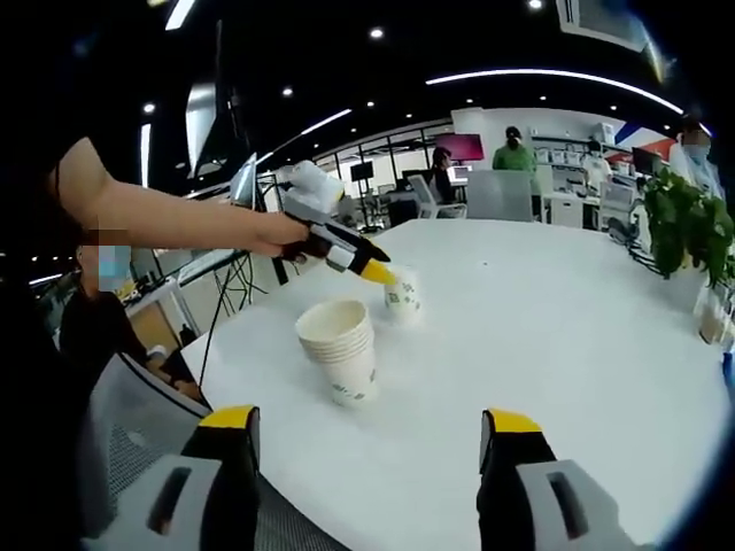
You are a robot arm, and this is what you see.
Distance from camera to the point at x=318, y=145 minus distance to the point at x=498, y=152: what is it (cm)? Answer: Measured from the camera, the point at x=318, y=145 sits behind the point at x=498, y=152 by 327 centimeters.
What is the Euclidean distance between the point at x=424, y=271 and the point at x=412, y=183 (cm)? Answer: The distance of the point at x=424, y=271 from the point at x=412, y=183 is about 198 centimeters.
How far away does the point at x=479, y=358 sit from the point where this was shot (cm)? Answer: From the lens, the point at x=479, y=358 is about 29 centimeters away.
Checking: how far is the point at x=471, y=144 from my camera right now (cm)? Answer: From the viewpoint of this photo, the point at x=471, y=144 is 236 centimeters away.
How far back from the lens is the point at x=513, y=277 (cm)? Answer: In camera coordinates, the point at x=513, y=277 has a depth of 47 centimeters.
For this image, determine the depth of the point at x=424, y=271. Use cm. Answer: In camera coordinates, the point at x=424, y=271 has a depth of 58 centimeters.
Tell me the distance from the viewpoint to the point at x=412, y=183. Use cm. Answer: The point at x=412, y=183 has a depth from the camera of 222 centimeters.
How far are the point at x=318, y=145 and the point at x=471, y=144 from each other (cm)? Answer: Taking depth into account, the point at x=318, y=145 and the point at x=471, y=144 are 416 centimeters apart.
